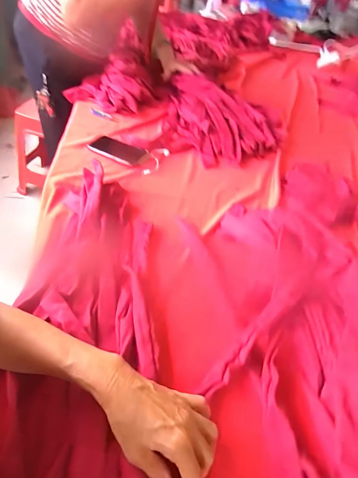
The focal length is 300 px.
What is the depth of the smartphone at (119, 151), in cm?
79.0
